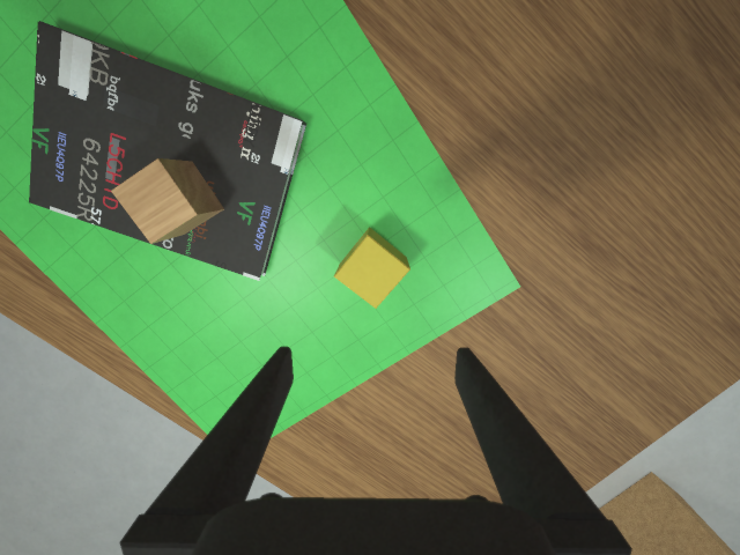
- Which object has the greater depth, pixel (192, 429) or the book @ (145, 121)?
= pixel (192, 429)
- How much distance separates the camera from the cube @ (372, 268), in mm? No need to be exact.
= 259
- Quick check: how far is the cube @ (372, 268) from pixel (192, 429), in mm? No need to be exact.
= 285
